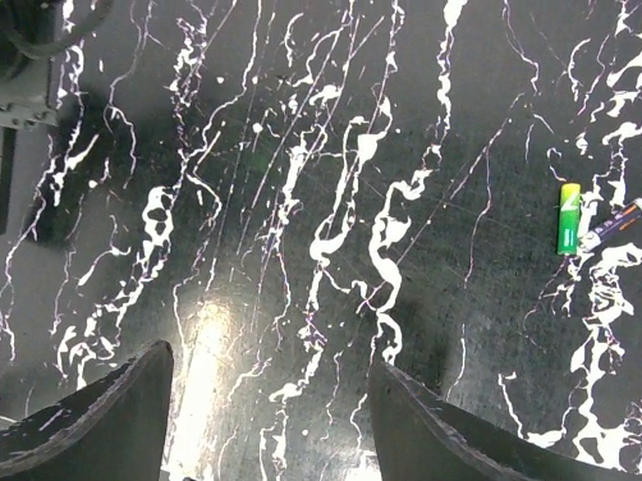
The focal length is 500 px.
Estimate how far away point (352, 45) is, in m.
0.350
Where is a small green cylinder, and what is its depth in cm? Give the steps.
Pixel: (569, 195)
Edge pixels: (567, 254), (571, 184)
Apparent size = √((571 − 567)² + (254 − 184)²) = 70 px
True size ≈ 4.4 cm
Depth = focal length × true size / apparent size = 500 × 4.4 / 70 = 31.4 cm
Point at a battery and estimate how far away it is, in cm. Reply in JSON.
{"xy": [623, 218], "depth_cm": 29.7}
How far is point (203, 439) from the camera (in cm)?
35.8
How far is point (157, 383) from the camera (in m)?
0.135
